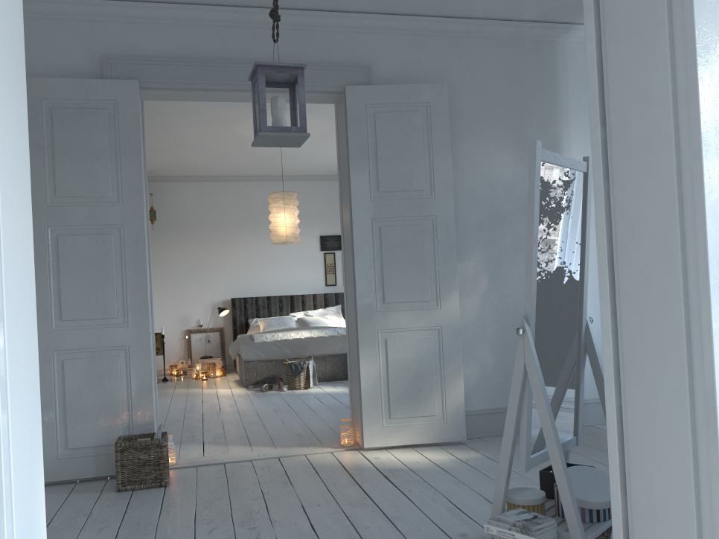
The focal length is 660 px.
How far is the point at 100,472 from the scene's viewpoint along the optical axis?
3.80 m

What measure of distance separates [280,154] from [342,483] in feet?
18.3

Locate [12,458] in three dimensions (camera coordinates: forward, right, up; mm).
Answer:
(1064, -564, -308)

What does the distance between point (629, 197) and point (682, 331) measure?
0.34 metres

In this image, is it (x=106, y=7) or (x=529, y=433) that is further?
(x=106, y=7)

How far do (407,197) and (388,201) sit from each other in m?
0.12

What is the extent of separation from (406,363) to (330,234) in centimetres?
592

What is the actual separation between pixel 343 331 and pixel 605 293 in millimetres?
6257

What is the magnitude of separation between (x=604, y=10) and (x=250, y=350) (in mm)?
6341

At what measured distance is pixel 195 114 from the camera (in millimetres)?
6402

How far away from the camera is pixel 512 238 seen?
458 centimetres

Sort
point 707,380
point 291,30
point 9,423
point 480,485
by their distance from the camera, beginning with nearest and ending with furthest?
point 9,423, point 707,380, point 480,485, point 291,30

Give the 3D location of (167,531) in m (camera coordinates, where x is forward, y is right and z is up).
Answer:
(2.89, -0.85, -1.16)

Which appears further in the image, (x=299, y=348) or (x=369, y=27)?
(x=299, y=348)

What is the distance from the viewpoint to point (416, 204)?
428 centimetres

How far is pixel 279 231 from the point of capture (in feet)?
22.6

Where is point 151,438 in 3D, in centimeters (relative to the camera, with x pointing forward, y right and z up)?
(379, -120, -98)

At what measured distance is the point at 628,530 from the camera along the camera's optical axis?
1.61m

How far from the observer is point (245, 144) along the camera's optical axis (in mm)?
7752

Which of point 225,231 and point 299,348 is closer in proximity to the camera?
point 299,348

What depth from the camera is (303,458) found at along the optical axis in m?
4.07

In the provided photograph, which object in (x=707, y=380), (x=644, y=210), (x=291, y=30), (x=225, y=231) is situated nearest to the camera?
(x=707, y=380)

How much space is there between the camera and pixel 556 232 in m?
2.40
